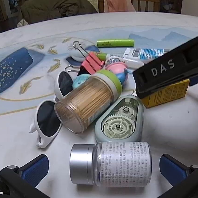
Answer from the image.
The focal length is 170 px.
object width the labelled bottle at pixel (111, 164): 1.5 inches
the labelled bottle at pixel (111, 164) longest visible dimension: 2.6 inches
